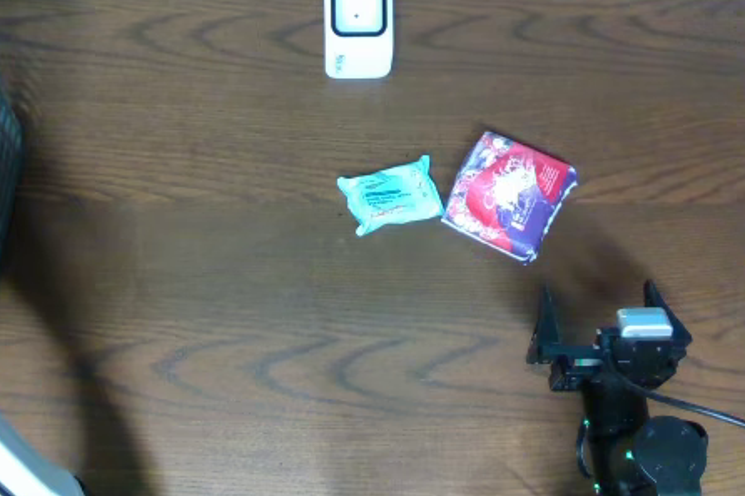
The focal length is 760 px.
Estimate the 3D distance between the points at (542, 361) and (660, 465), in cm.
16.2
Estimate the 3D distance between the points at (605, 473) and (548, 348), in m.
0.118
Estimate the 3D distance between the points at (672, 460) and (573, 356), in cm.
13.1
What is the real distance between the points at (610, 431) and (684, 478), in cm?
9.5
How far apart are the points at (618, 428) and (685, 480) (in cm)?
9.3
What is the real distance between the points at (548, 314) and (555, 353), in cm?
3.9
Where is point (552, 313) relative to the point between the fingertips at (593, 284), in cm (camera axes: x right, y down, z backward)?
-5.2, 2.6, 3.2
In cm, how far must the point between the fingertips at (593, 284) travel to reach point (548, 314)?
7.0
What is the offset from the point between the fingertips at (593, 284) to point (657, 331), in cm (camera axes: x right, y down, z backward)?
5.9, 4.6, 1.1
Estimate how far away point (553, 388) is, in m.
0.745
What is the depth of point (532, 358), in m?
0.735
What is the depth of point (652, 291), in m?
0.743
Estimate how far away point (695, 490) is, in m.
0.582
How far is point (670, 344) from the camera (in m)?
0.710
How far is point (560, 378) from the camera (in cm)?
71.4
